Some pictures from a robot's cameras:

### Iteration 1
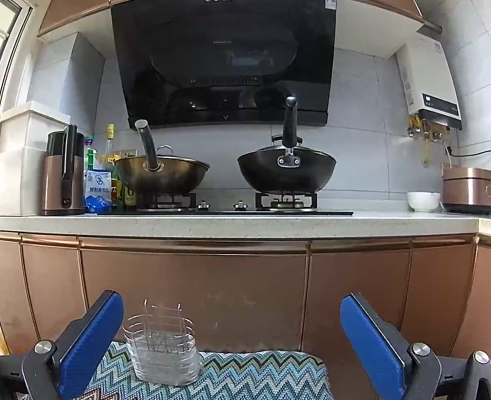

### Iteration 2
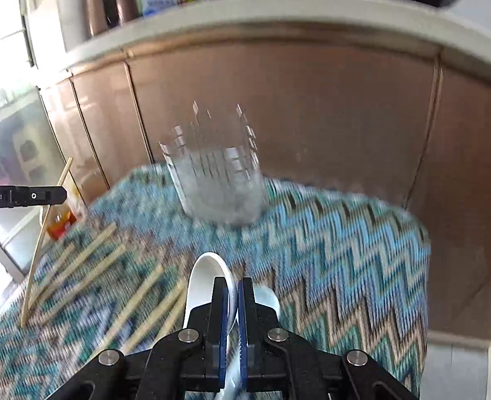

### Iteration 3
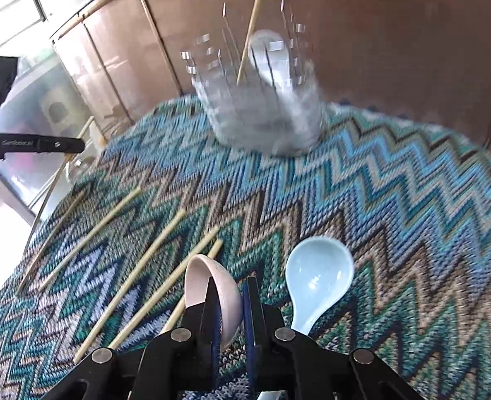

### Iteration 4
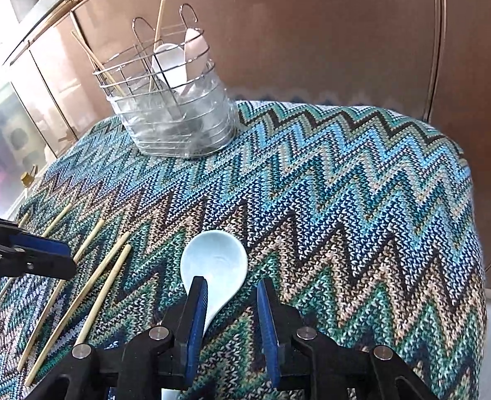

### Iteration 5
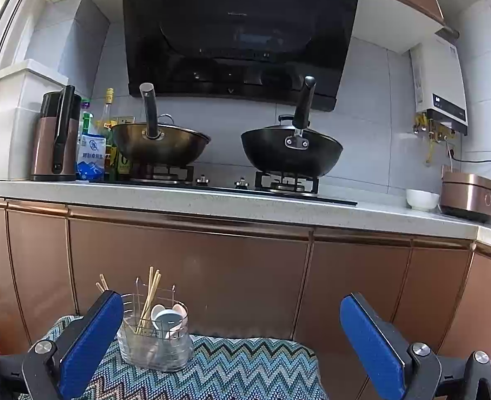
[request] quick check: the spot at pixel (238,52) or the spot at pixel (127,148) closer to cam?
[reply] the spot at pixel (127,148)
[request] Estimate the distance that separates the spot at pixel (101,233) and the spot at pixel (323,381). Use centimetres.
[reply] around 73 cm
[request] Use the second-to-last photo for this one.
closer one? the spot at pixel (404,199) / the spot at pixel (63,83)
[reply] the spot at pixel (404,199)
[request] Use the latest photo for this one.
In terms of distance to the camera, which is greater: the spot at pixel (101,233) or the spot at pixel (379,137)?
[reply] the spot at pixel (379,137)
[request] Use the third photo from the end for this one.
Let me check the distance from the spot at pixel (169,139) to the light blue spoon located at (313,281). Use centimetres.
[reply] around 30 cm
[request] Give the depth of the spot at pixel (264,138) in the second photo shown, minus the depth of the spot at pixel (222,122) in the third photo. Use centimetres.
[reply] 15 cm
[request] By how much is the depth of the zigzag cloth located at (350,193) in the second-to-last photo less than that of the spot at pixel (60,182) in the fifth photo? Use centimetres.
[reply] 30 cm
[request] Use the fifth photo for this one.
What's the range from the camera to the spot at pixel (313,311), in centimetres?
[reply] around 56 cm
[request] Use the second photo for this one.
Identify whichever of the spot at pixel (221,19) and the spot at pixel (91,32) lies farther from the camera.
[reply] the spot at pixel (91,32)
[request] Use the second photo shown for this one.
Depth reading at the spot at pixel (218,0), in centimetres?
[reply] around 31 cm
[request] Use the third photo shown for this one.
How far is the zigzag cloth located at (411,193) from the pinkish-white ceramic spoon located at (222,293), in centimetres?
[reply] around 21 cm
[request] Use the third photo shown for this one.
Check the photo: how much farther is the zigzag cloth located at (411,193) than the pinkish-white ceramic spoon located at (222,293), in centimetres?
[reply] around 11 cm
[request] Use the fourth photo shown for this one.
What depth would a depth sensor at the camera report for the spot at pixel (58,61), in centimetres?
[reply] around 42 cm
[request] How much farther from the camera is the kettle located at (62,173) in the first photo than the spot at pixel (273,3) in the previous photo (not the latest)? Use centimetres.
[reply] 35 cm
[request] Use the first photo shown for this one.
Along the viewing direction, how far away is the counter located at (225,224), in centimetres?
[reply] around 55 cm
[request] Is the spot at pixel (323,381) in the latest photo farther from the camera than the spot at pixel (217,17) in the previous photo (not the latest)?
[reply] yes
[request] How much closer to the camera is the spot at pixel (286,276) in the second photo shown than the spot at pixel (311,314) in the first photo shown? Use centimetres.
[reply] 25 cm
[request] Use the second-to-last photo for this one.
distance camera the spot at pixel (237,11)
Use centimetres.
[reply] around 27 cm
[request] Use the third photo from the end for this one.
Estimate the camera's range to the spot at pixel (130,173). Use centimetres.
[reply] around 34 cm
